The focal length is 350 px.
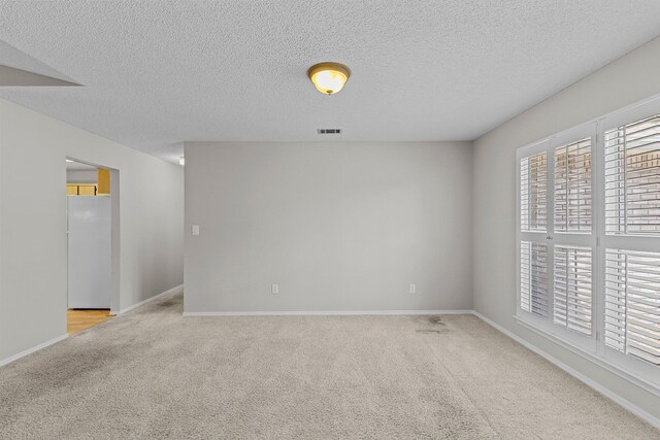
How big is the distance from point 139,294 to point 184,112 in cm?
332

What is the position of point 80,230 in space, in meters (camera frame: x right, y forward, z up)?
(-3.76, 5.32, -0.16)

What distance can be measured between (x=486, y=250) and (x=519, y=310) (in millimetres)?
1016

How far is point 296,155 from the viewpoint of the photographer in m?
5.05

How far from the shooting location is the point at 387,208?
5059mm

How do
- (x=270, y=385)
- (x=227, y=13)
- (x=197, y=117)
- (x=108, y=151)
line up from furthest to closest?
1. (x=108, y=151)
2. (x=197, y=117)
3. (x=270, y=385)
4. (x=227, y=13)

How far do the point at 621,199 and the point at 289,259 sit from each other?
3.74 metres

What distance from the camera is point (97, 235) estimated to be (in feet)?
17.4

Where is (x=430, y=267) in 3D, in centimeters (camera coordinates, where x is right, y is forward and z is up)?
(145, 506, -68)

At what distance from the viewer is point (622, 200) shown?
2473mm

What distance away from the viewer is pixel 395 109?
3.63 m

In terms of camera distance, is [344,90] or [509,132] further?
[509,132]

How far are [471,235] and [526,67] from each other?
9.33 ft

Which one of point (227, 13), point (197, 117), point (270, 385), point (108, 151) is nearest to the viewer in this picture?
point (227, 13)

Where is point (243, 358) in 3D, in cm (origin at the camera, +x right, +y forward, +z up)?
(-83, 340, -134)

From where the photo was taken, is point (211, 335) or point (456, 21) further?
point (211, 335)

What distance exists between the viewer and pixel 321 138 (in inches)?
190

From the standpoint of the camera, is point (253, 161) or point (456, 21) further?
point (253, 161)

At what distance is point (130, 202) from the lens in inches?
211

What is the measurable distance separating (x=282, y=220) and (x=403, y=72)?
2.87 metres

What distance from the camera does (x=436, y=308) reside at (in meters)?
5.06

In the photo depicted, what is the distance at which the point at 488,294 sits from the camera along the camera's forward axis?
15.0 feet

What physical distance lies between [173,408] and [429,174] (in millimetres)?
4126
